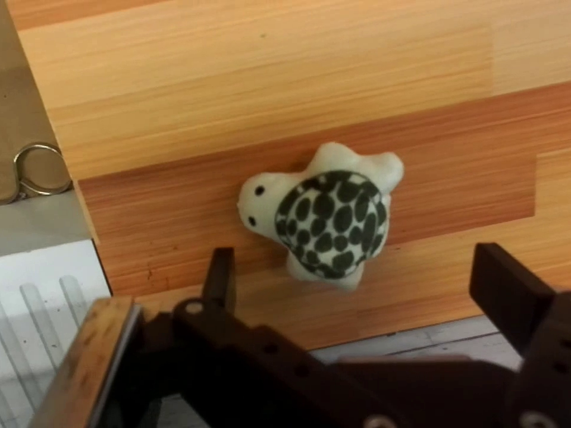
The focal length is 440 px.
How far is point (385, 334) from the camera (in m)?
0.234
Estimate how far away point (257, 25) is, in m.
0.177
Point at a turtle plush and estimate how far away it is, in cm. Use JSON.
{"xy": [318, 208], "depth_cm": 16.8}
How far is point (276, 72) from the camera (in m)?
0.184
